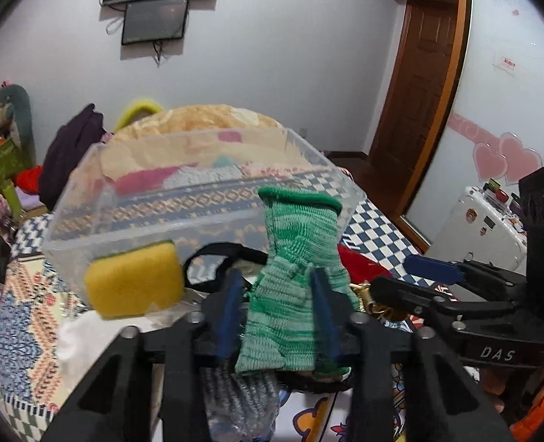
depth from camera for pixel column 333, row 154
In cm, please. Leave out the unit.
=> 215.4
The yellow sponge located at column 134, row 283 from pixel column 364, row 49, distance (cm)? Leave out the unit.
=> 227.4
How far do you reckon pixel column 155, row 165 is from pixel column 385, row 126 (cm)? Leave out the unit.
=> 231.2
